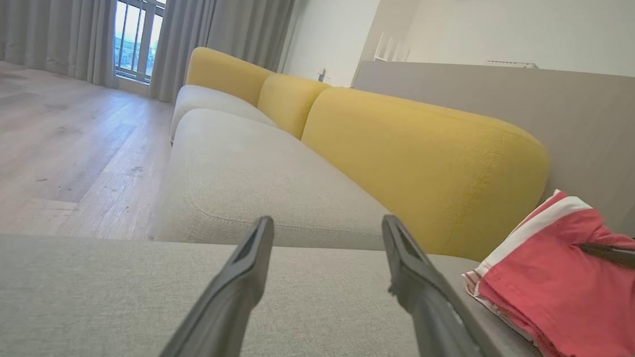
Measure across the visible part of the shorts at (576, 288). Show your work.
Physical size ~ 15.3 cm
Edge pixels: (532, 340), (624, 234)
Apparent size = sqrt((624 - 532)**2 + (340 - 234)**2) = 140 px
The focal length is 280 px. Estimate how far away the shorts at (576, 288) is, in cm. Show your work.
Distance from the camera = focal length * physical size / apparent size = 280 * 15.3 / 140 = 30.6 cm
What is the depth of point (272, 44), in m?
3.245
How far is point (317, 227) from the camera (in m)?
0.558
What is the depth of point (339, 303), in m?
0.282
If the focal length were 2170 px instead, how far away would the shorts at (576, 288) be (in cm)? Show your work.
Distance from the camera = focal length * physical size / apparent size = 2170 * 15.3 / 140 = 237.2 cm
